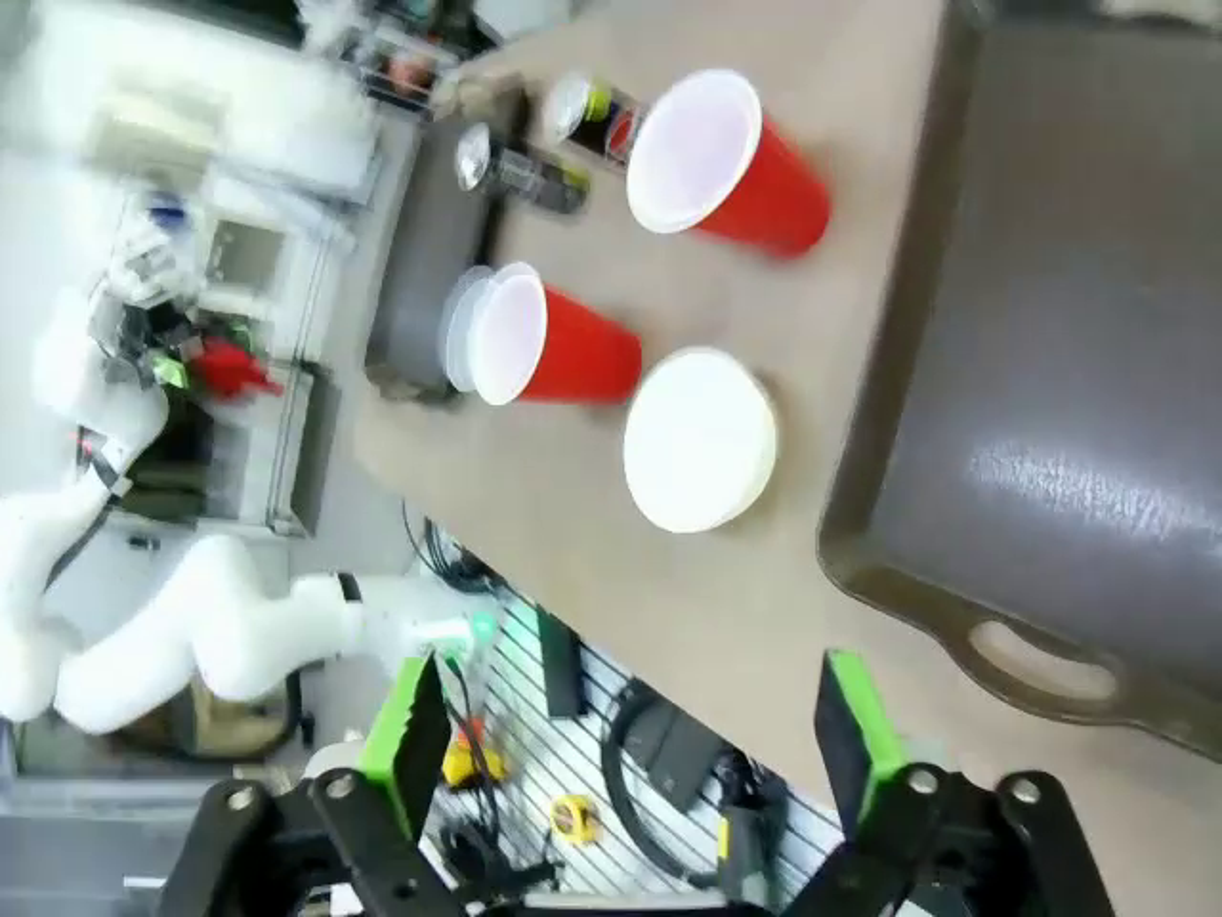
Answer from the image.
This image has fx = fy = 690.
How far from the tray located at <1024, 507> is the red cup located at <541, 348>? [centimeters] ~31.8 cm
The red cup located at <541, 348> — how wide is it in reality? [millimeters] The red cup located at <541, 348>: about 81 mm.
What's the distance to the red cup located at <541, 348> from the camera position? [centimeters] Depth: 46.5 cm.
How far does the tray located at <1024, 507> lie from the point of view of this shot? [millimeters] About 311 mm.
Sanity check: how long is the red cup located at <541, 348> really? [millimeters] I'd say 128 mm.
